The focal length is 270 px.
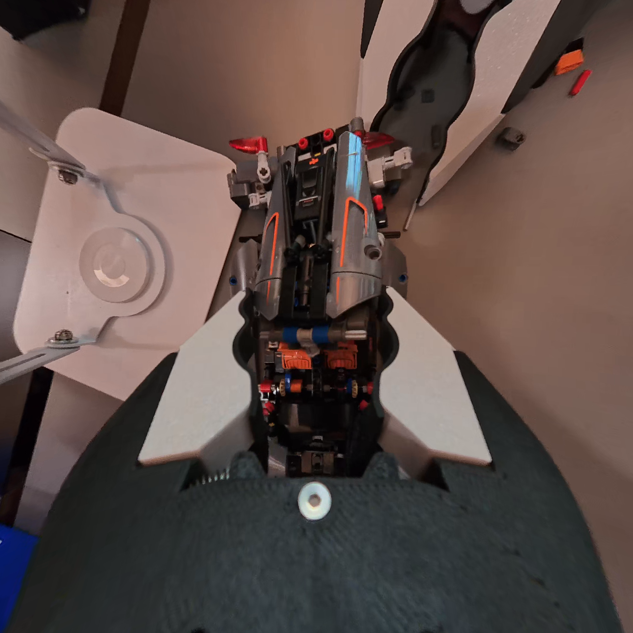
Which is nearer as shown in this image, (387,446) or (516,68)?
(387,446)

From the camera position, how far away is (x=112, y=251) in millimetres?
218

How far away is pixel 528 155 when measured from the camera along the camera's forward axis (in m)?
0.19

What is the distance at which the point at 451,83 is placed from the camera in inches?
7.57

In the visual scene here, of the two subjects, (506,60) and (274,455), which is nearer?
(506,60)

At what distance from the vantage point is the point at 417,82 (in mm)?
194

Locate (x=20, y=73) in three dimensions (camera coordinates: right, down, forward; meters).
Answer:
(-0.249, -0.204, 0.223)

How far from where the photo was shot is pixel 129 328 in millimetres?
231

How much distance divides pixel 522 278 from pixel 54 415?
0.42 meters

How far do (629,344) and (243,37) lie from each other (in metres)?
0.37

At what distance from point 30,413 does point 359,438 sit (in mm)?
313

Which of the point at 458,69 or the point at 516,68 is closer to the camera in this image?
the point at 516,68

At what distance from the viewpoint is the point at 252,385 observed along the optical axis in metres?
0.08

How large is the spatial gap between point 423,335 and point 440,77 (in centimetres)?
21.0

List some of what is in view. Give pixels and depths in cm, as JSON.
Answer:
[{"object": "partly built lego car", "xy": [318, 219], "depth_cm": 13.9}]

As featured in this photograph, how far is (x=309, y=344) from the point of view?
0.450ft

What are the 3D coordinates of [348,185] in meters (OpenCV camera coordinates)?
(0.017, -0.067, 0.136)

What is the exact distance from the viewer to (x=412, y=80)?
19.5 centimetres
